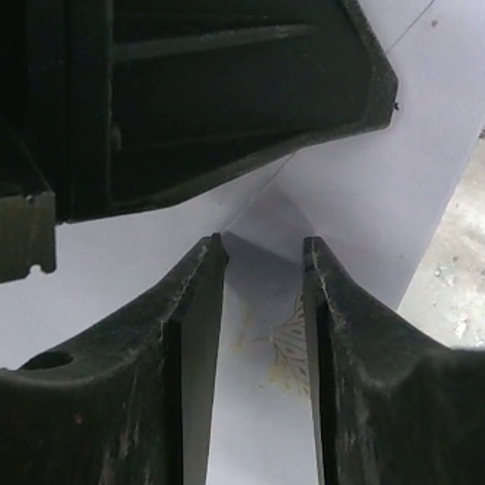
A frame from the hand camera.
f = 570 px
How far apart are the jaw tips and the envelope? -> The Euclidean distance from the gripper fingertips to the envelope is 76 mm.
